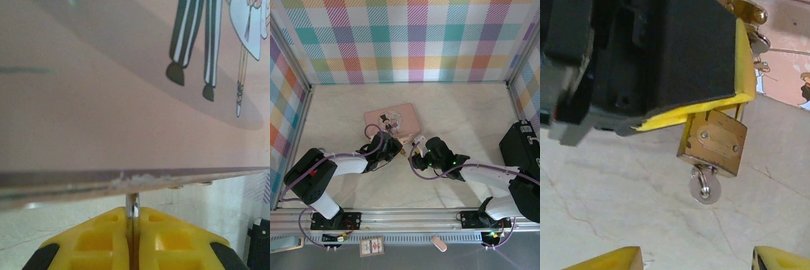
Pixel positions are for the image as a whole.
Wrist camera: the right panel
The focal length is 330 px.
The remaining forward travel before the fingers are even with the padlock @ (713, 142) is 6.5 cm.
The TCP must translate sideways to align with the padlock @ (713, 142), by 0.8 cm to the right.
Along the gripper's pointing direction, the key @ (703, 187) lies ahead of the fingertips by 5.7 cm.
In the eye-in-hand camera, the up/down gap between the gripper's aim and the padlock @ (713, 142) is 0.6 cm up.
